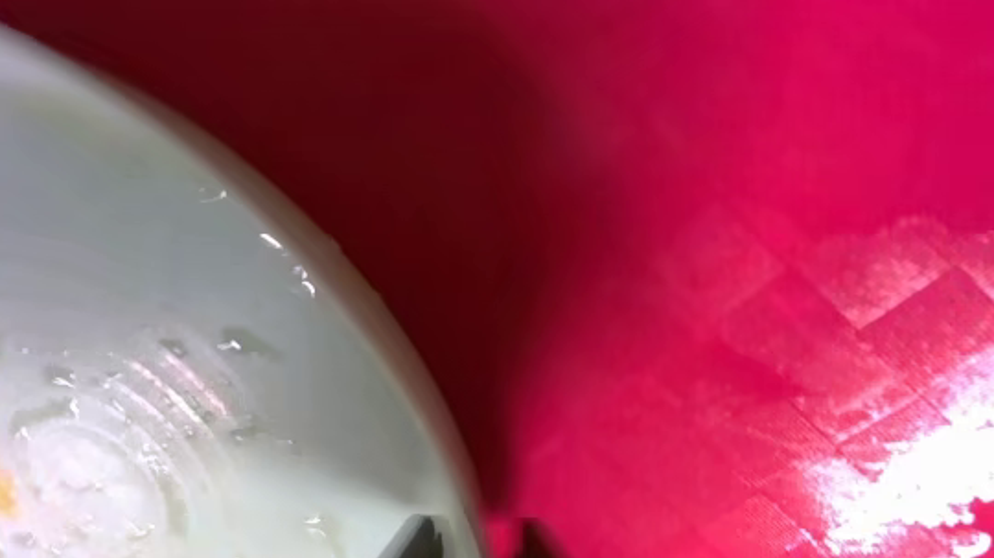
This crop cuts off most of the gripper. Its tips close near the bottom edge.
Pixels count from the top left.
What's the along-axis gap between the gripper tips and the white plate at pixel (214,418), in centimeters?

1.6 centimeters forward.

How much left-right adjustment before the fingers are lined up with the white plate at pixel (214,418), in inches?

About 1.8 inches to the left, I think.

